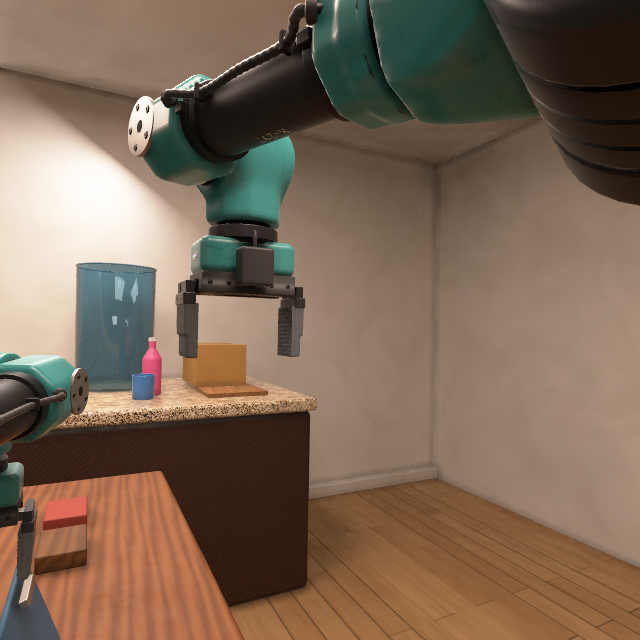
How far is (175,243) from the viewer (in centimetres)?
301.5

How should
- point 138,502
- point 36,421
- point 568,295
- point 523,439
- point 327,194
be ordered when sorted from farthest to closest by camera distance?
1. point 327,194
2. point 523,439
3. point 568,295
4. point 138,502
5. point 36,421

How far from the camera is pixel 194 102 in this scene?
352 mm

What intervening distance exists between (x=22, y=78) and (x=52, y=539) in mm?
2752

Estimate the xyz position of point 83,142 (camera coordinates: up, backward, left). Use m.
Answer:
(1.074, -2.777, 1.430)

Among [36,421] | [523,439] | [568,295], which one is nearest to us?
[36,421]

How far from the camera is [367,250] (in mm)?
3686

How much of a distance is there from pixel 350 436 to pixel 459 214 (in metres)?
1.996

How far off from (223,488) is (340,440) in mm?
1646

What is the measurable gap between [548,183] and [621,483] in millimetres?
1879

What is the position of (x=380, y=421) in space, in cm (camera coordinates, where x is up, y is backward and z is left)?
(-82.5, -373.1, -49.2)

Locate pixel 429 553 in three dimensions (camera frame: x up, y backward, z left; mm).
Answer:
(-1319, -2593, -618)

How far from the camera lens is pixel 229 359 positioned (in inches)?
97.30

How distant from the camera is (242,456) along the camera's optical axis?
207.7cm

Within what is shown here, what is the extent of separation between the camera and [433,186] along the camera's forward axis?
399.6 cm

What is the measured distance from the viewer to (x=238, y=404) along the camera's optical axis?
2053 millimetres

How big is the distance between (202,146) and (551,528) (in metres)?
3.370

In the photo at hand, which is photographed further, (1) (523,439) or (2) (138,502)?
(1) (523,439)

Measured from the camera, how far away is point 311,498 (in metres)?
3.370

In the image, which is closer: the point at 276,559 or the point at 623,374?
the point at 276,559

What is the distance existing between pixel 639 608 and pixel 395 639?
1186mm

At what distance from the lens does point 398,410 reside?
3812mm
